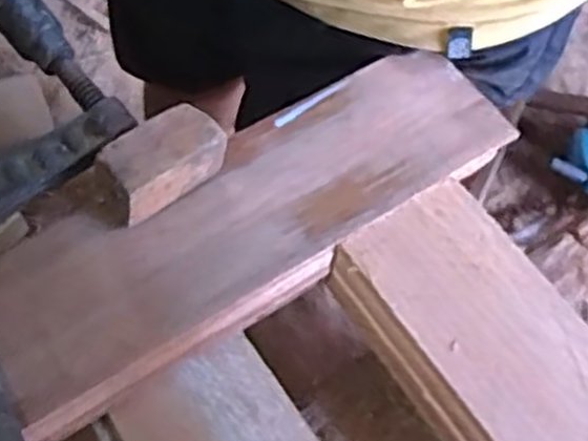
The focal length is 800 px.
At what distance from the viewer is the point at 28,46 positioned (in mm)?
450

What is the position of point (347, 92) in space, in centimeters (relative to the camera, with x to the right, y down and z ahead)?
(3.1, -8.1, 51.8)

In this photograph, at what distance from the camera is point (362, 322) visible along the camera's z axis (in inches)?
18.84

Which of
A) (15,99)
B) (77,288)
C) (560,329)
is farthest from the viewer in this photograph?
(15,99)

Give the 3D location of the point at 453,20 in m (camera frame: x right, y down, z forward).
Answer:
(0.092, -0.122, 0.511)

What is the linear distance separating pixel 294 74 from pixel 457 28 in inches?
6.52

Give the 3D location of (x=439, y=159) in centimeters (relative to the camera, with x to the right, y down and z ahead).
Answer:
(8.3, -3.8, 51.4)

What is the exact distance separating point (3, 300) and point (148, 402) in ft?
0.323

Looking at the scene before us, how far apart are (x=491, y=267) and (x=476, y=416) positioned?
0.086 m

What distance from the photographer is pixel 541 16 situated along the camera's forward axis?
51.8 centimetres

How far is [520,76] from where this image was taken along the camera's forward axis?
0.556 meters

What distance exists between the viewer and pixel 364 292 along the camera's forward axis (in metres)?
0.470

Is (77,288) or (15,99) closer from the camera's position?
(77,288)

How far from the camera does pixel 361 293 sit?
0.471 m

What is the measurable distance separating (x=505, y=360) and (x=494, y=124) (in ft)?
0.489

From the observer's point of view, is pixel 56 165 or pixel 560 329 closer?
pixel 56 165

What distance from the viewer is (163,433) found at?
0.436 meters

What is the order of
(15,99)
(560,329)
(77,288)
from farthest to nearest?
1. (15,99)
2. (560,329)
3. (77,288)

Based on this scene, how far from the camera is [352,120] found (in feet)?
1.673

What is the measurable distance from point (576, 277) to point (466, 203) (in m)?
0.113

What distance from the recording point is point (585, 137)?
135.3cm

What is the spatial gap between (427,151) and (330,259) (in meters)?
0.096
